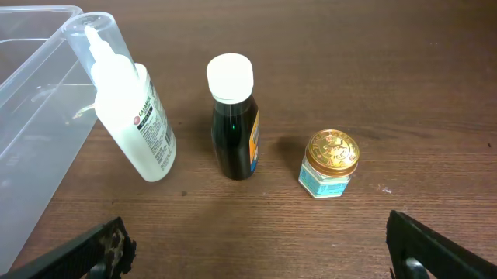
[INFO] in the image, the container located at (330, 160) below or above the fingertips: above
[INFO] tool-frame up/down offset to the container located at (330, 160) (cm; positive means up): -2.1
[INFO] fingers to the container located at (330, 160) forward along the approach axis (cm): 9.2
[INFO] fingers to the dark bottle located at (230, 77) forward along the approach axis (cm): 9.1
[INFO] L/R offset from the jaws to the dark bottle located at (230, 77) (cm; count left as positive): 1.1
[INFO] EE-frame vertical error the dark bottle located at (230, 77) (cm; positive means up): 4.0
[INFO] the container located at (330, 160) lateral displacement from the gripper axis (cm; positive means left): -6.2
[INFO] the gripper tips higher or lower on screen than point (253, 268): higher
